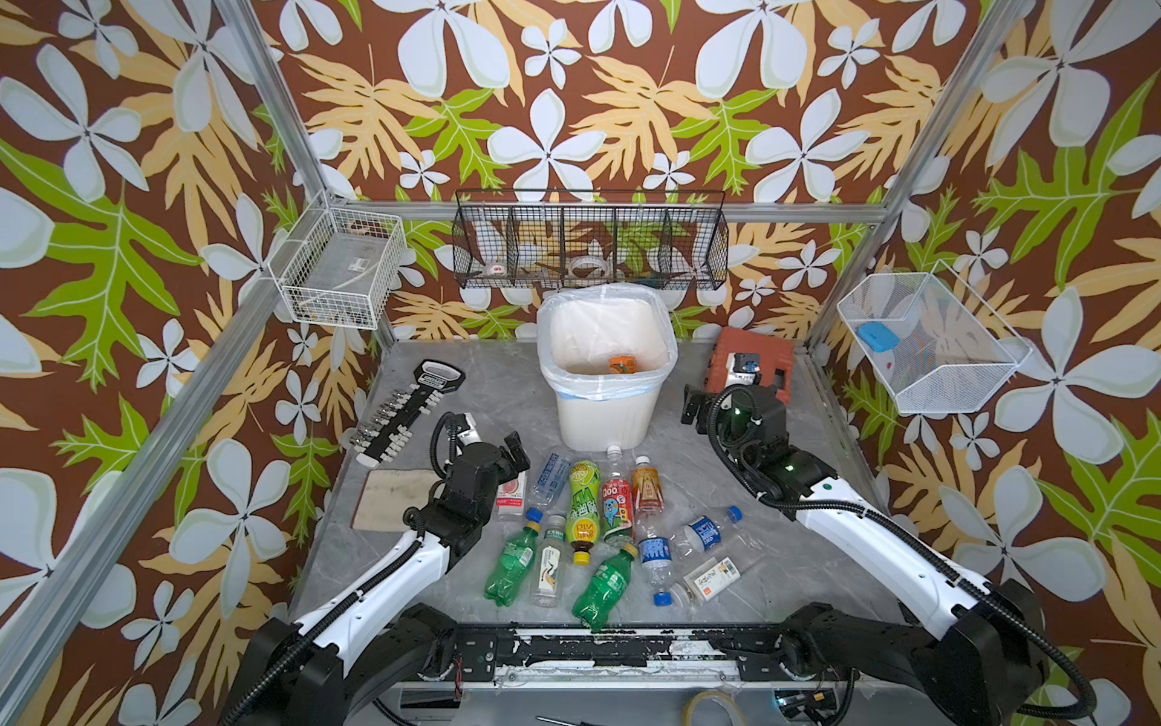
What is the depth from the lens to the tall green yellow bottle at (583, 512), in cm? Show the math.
Real size: about 20.8 cm
Opposite edges: (581, 566), (585, 459)
Apparent size = sqrt((585 - 581)^2 + (566 - 459)^2) = 107 px
Focal length: about 440 px
Depth = focal length * real size / apparent size = 440 * 20.8 / 107 = 85.5 cm
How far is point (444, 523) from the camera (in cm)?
60.7
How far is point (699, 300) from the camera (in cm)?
116.2
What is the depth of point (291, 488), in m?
0.85
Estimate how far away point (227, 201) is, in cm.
68.9
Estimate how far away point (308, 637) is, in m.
0.42
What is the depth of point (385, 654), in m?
0.56
